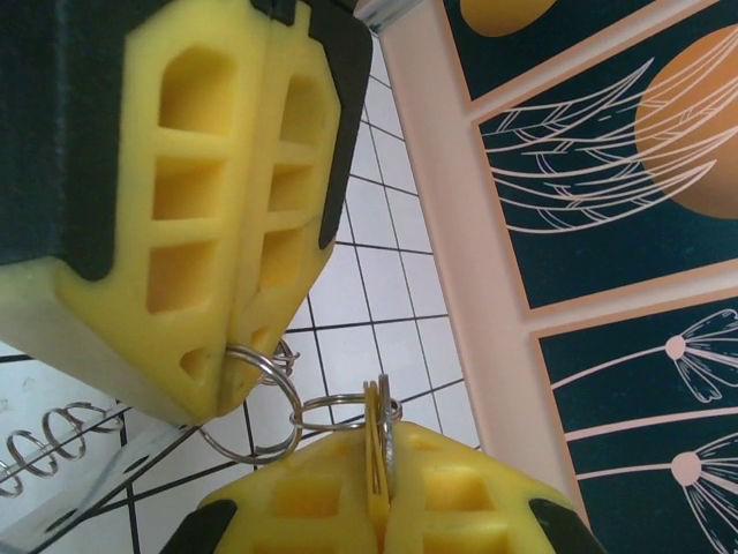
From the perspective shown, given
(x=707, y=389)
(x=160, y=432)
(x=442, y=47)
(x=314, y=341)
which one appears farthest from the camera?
(x=442, y=47)

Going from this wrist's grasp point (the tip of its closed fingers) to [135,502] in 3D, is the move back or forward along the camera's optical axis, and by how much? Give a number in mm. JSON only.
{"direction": "forward", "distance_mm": 202}

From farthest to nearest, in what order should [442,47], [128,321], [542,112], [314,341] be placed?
1. [442,47]
2. [542,112]
3. [314,341]
4. [128,321]

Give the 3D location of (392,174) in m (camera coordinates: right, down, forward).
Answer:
(0.037, -0.164, 0.699)

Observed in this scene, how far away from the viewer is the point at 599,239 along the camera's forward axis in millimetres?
628

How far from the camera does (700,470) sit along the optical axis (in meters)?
0.556

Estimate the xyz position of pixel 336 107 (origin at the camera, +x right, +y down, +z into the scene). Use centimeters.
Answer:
(-0.6, -2.9, 7.7)

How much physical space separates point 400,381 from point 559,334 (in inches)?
10.13

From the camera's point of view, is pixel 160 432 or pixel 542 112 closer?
pixel 160 432

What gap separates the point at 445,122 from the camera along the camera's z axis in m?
0.769

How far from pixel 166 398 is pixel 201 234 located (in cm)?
2.6

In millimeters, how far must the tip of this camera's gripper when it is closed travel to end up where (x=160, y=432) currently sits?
281

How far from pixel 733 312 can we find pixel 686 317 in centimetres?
4.7

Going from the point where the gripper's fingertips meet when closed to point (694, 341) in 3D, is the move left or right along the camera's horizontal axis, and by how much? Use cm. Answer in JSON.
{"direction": "right", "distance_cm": 40.5}

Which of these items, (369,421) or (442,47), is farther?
(442,47)

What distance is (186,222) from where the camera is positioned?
5.8cm

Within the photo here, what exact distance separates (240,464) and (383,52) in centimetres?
73.2

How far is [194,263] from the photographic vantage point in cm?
6.5

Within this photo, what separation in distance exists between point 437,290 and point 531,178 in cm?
21.9

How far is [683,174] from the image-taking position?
1.881 ft

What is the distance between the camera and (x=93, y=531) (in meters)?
0.273

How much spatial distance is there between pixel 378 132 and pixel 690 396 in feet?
1.820

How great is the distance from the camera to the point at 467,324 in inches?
29.01

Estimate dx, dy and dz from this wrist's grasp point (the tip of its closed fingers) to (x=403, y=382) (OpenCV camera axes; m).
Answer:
(0.041, 0.090, 0.473)

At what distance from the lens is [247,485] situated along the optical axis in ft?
0.222

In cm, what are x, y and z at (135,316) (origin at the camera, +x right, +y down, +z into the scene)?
(-2.8, 0.4, 5.5)

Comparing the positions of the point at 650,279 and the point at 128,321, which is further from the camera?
the point at 650,279
